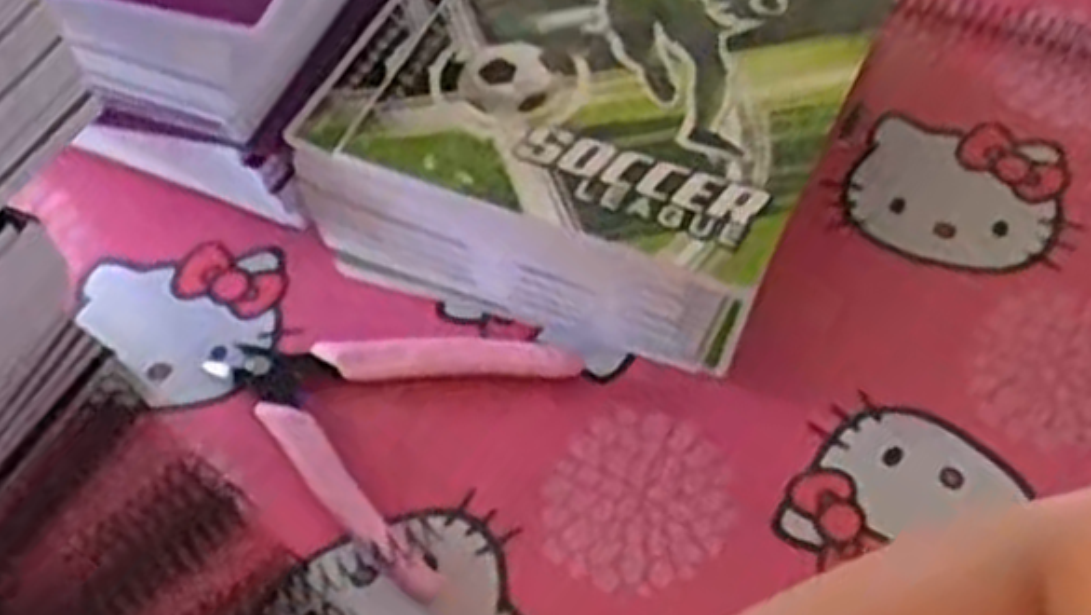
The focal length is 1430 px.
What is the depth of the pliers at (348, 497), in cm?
48.5
